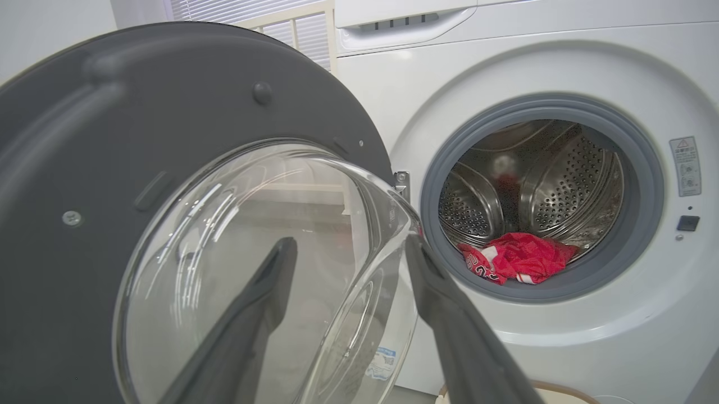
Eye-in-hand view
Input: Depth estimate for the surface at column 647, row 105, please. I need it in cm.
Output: 32.6 cm
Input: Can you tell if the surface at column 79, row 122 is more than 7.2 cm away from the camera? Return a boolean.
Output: true
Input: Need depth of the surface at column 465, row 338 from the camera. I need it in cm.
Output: 6.4 cm
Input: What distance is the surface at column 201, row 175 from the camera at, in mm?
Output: 179 mm
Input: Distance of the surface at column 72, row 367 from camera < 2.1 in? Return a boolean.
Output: false
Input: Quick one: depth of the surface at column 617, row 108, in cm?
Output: 33.9 cm
